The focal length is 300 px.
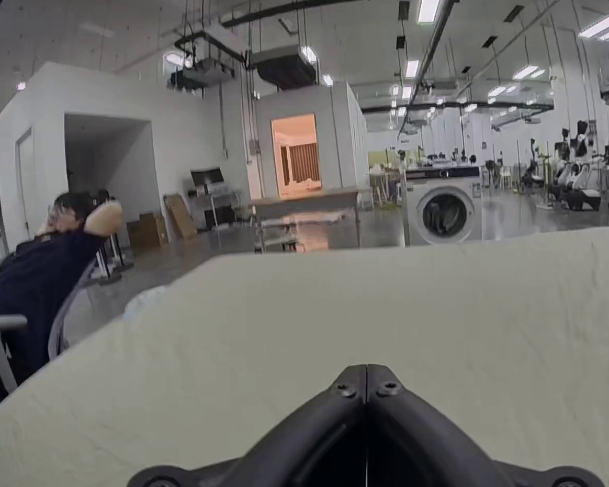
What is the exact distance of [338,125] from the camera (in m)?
6.579

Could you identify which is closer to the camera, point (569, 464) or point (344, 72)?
point (569, 464)

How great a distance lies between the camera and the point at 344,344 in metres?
0.505

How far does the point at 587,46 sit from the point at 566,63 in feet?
2.954

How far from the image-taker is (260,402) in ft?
1.257

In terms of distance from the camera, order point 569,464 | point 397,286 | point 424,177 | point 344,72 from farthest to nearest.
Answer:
1. point 344,72
2. point 424,177
3. point 397,286
4. point 569,464

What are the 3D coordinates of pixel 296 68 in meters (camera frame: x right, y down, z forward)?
(-0.290, -3.556, 5.426)

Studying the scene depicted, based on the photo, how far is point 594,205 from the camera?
3101 mm

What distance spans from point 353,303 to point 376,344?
6.93 inches

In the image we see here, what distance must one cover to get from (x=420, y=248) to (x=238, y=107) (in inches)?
256.90

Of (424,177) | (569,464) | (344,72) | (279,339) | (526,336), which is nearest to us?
(569,464)

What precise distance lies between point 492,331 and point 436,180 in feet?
5.726

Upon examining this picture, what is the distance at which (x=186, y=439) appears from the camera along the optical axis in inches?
12.52

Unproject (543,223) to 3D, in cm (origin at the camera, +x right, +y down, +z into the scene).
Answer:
(319.5, -26.9, 309.8)

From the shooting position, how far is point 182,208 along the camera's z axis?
549.8 centimetres

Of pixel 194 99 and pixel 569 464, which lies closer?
pixel 569 464

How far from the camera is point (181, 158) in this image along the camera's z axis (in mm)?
5632

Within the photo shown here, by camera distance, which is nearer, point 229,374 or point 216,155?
point 229,374

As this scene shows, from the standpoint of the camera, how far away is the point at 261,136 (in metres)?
7.082

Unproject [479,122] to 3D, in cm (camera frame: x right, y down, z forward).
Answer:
(457.0, -331.0, 653.9)

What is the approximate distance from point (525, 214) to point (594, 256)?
13.474 ft

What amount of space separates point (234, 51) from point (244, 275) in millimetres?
5247

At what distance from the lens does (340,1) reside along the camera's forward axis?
354.7cm
